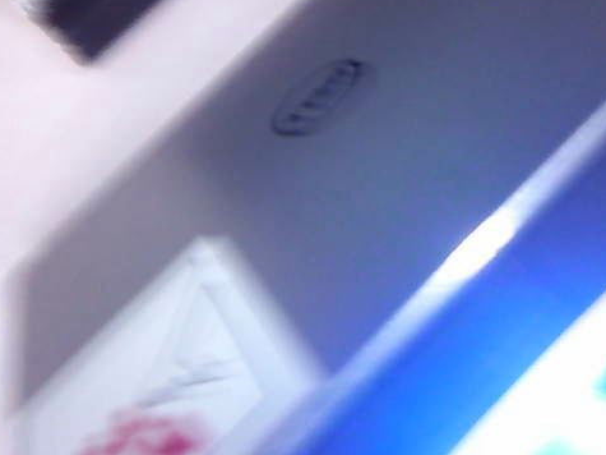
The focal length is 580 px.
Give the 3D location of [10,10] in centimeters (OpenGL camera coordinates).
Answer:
(-14.9, 11.1, -31.6)

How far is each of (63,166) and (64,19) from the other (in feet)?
0.241

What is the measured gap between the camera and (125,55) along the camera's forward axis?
31.8 cm

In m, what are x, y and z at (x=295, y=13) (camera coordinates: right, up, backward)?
(-0.004, 0.114, -0.317)

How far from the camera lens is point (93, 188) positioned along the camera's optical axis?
0.317m

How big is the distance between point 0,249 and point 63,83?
0.092 m

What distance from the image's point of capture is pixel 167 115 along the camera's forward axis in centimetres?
31.9

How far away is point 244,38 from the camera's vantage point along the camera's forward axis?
0.321 m

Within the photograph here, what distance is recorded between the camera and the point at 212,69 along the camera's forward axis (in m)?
0.320

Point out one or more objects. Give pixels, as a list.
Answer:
- red-lettered sticker (137,451)

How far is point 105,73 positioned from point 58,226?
8.4 cm

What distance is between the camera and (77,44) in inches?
11.55

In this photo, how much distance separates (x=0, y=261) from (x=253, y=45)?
17.4cm

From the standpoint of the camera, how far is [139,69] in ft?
1.044

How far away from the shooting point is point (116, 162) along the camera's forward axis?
1.041 ft
